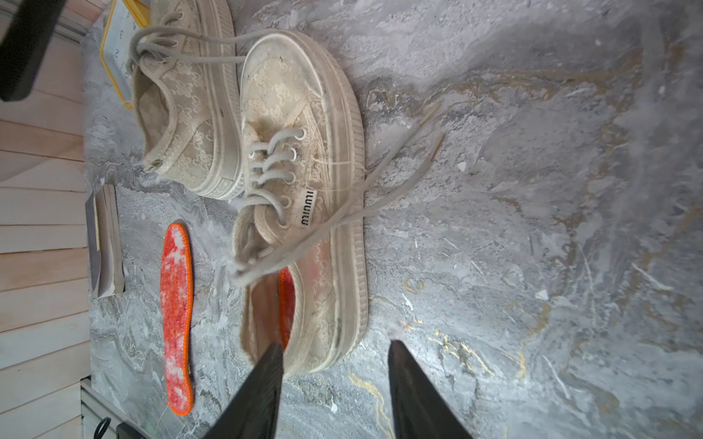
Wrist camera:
The shoe at (308, 112) — how far ahead of the fingertips along the approach axis? Use centimetres.
=> 12.8 centimeters ahead.
In this image, how far are the gripper's fingertips from the orange insole at (177, 262)? Use centimetres.
=> The fingertips are 32.1 centimeters from the orange insole at (177, 262).
In the gripper's frame of reference, is the shoe at (308, 112) up or down from the jaws' axis, and how much? Use centimetres.
=> 7.2 centimeters up relative to the gripper axis.
Does the shoe at (308, 112) lie left or right of the jaws?
=> Going by the photo, left.
